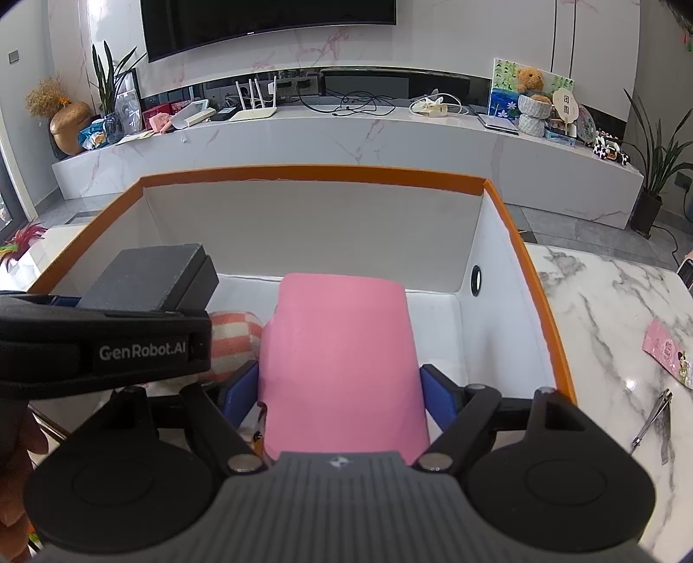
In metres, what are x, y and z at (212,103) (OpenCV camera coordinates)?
(-0.645, -0.944, 1.337)

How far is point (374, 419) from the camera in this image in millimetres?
113

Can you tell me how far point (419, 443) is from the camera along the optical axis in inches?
4.34

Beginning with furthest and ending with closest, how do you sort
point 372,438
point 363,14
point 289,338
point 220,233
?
point 363,14, point 220,233, point 289,338, point 372,438

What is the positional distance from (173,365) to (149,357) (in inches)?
0.42

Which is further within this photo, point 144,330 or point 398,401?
point 398,401

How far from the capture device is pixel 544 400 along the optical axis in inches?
3.01

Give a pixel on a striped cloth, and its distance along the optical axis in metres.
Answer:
(235, 338), 0.186 metres

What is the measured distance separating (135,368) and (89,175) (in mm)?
2166

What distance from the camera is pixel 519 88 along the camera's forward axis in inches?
39.34

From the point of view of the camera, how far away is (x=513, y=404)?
8.3 centimetres

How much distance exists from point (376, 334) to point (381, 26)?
55.75 inches

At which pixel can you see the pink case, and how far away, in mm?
(341, 355), 130 mm

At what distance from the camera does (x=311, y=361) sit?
128 mm

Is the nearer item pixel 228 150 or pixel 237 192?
pixel 237 192

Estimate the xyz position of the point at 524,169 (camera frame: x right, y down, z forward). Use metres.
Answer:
(0.738, -0.495, 1.088)

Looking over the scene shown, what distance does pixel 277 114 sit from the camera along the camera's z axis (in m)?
1.19

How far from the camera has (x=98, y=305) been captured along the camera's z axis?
0.14 meters

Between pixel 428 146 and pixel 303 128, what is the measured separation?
49.1 centimetres
